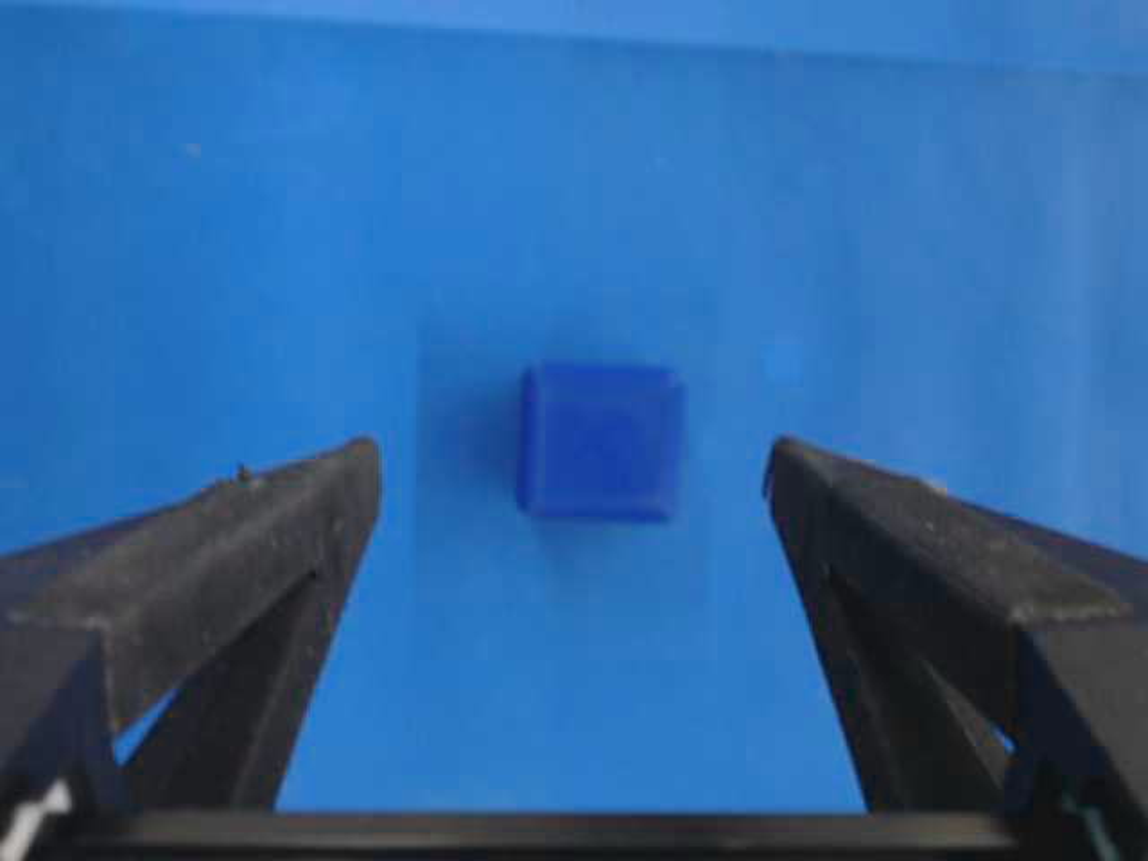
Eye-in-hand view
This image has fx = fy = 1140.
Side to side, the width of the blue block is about 0.039 m.
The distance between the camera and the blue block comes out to 0.268 m.
